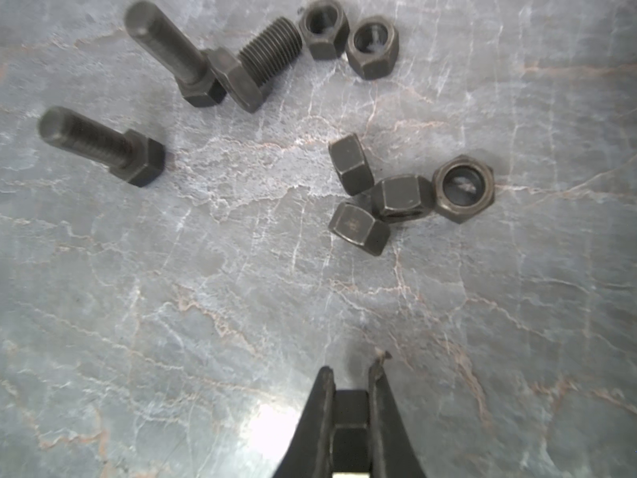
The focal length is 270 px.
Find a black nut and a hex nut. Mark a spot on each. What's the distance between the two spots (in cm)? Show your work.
Black nut: pixel (401, 194), depth ≈ 9.4 cm
Hex nut: pixel (354, 224), depth ≈ 9.5 cm
Offset in the image plane ≈ 1.9 cm
Depth offset = 9.5 − 9.4 = 0.1 cm
Total distance = √(offset in the image plane² + depth offset²) = √(1.9² + 0.1²) = 1.9 cm
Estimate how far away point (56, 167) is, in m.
0.16
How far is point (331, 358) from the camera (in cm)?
11.0
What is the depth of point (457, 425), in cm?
9.8
